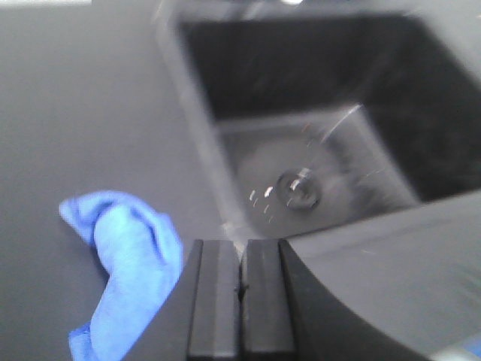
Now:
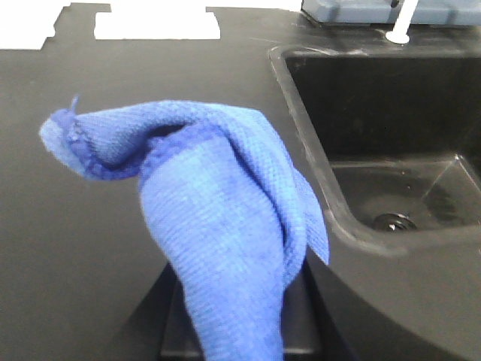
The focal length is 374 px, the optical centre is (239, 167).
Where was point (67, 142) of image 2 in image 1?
moved
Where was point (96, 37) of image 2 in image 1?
out of view
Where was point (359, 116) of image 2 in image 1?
[260, 77]
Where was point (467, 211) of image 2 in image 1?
[361, 162]
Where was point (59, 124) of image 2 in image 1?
moved
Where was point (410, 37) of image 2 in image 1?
out of view
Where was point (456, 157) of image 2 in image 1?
[355, 106]
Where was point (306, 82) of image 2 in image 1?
[200, 46]
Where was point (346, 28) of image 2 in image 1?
out of view
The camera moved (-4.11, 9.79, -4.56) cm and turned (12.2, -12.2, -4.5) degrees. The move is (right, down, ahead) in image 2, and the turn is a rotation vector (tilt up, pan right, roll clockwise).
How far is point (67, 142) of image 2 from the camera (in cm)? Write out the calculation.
Match in image 1: it moved, so can't triangulate
Depth ≈ 10.3 cm
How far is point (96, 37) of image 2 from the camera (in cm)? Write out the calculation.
Match in image 1: out of view, so can't triangulate
Depth ≈ 65.4 cm
